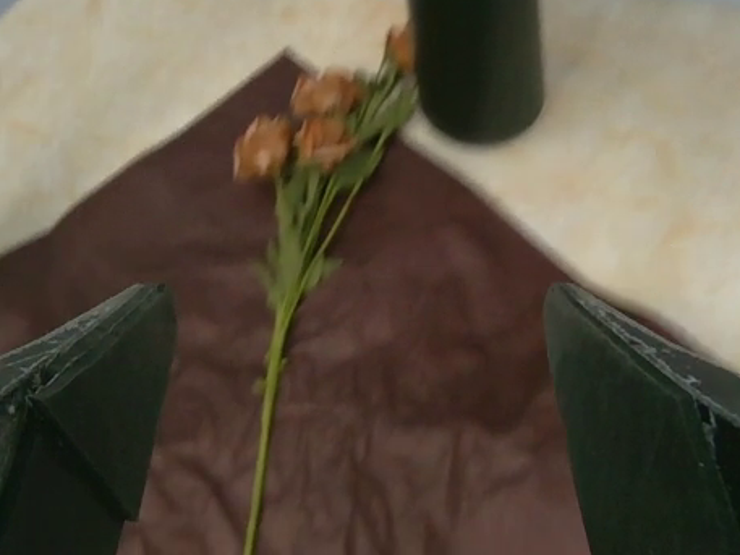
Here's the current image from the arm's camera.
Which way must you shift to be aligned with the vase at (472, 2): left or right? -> From what I can see, right.
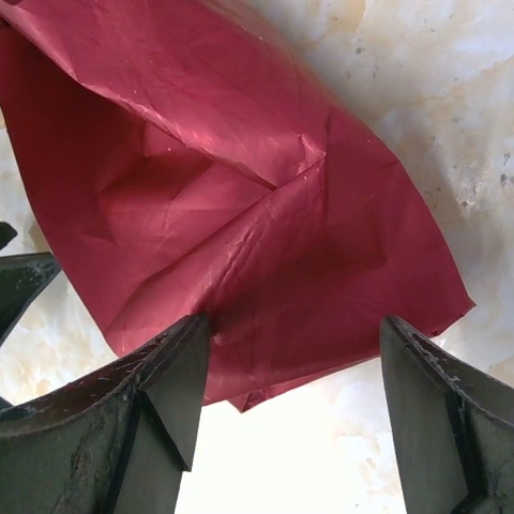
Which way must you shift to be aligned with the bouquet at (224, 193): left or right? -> From what I can see, left.
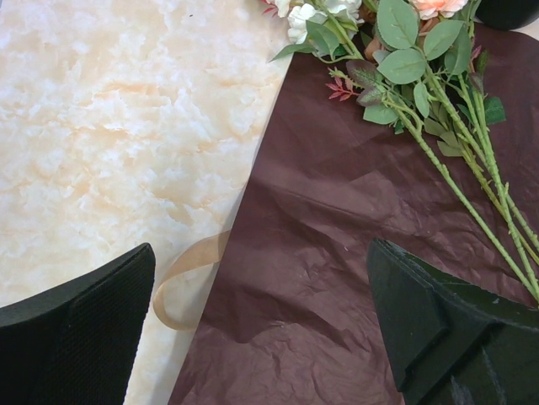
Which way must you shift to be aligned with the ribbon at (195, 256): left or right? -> From what I can see, left.
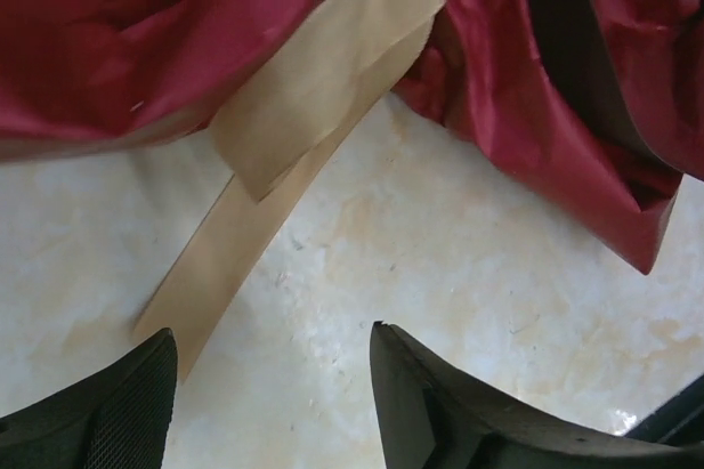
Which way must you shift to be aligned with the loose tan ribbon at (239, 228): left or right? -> From what I can see, left.
